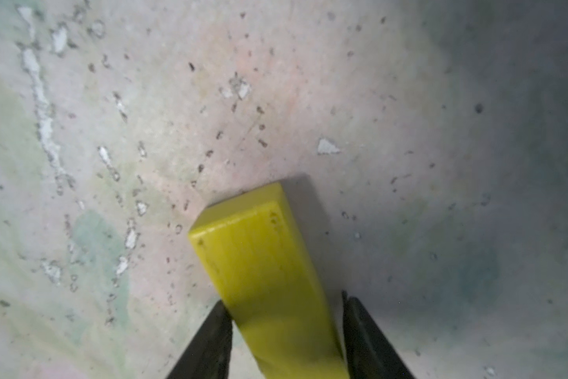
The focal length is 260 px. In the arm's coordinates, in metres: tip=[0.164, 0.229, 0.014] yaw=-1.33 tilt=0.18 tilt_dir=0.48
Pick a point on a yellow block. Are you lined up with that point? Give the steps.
Yellow block: pixel (251, 241)
Spot straight below the gripper: (282, 310)
Offset right in the picture ≈ -0.009 m
Offset up in the picture ≈ 0.033 m
Picture right, in the arm's axes = (cos(yaw), sin(yaw)) = (cos(-1.33), sin(-1.33)) = (0.238, -0.971)
Picture up, in the arm's axes = (-sin(yaw), cos(yaw)) = (0.971, 0.238)
Move = offset right × picture right + offset up × picture up = -0.009 × (0.238, -0.971) + 0.033 × (0.971, 0.238) = (0.030, 0.017) m
Target = tip + move = (0.164, 0.229) + (0.030, 0.017) = (0.194, 0.246) m
Length of the move = √(0.030² + 0.017²) = 0.034 m
Lined up (within 0.02 m)? 0.034 ≥ 0.02, so no
